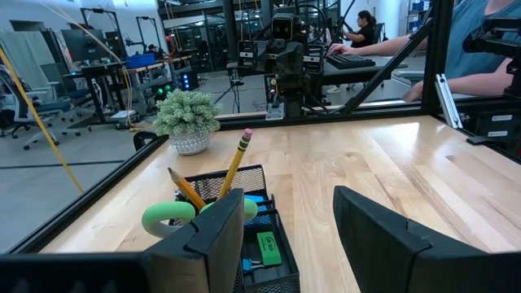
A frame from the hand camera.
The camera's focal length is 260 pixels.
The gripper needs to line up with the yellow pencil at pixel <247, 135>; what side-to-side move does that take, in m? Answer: left by 0.024
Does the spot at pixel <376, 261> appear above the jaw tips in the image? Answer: No
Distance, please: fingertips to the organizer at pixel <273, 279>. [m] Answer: 0.168
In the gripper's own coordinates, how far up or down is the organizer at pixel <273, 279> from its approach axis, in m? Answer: down by 0.141
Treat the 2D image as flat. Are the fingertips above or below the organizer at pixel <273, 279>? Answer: Above
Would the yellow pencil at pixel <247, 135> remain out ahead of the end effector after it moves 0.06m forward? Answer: Yes
